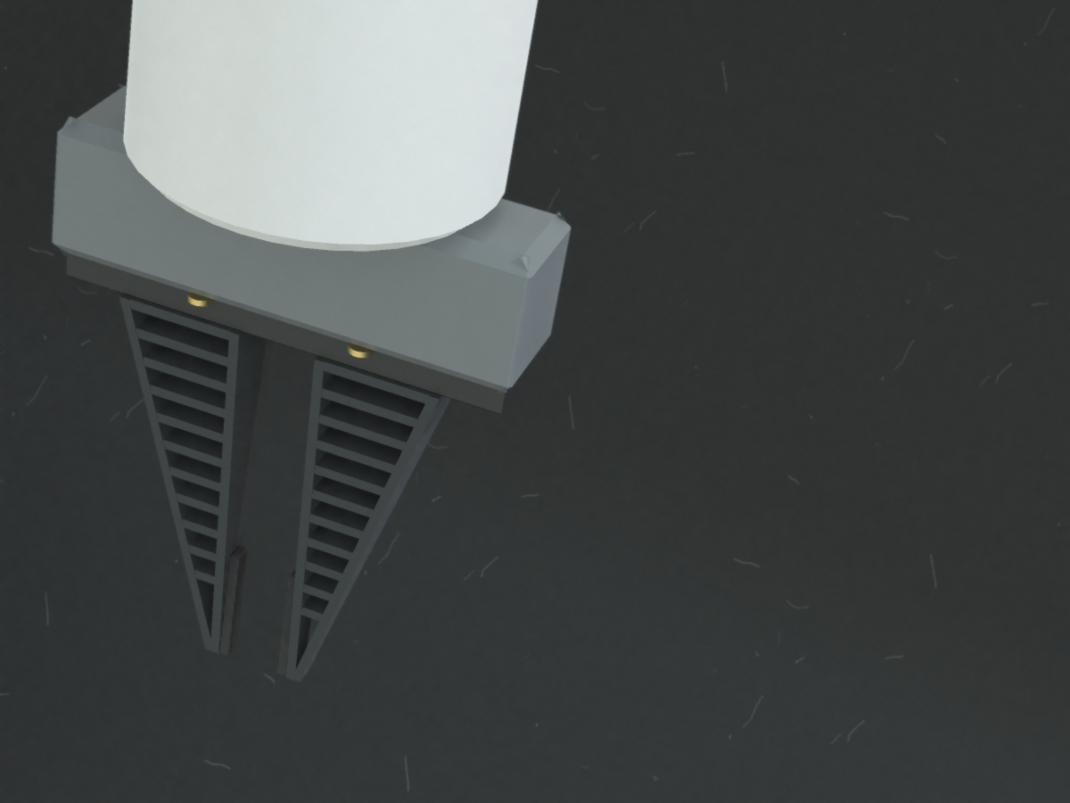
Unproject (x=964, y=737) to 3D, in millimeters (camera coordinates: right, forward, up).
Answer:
(285, 1431, -222)

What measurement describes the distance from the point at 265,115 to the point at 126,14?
1225 millimetres

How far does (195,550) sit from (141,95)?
11.3 centimetres

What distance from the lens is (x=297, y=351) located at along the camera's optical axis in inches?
58.67

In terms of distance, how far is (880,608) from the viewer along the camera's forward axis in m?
1.450

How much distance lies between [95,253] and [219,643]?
0.097 m

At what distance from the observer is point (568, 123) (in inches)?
60.02

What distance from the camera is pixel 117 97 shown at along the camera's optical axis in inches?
16.59

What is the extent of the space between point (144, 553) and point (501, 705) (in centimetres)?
26.2

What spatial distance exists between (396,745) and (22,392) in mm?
354

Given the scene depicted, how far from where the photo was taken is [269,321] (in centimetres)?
41.9

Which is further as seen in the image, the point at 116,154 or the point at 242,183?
the point at 116,154

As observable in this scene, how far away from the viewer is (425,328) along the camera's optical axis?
403 millimetres

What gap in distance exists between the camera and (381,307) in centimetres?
40.4

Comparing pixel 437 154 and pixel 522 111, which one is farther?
pixel 522 111

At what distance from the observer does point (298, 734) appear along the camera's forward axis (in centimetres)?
143.4

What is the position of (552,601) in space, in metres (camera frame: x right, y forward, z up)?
(0.012, 1.452, -0.135)

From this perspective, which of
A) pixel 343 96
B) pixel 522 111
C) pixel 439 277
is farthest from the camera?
pixel 522 111

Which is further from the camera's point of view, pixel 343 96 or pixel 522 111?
pixel 522 111

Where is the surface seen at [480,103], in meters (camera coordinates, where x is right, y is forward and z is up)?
(-0.010, 0.378, 0.052)

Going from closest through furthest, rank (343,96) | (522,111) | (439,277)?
(343,96) < (439,277) < (522,111)

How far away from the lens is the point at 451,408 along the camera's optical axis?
1.481 meters

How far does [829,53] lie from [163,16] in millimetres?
1210
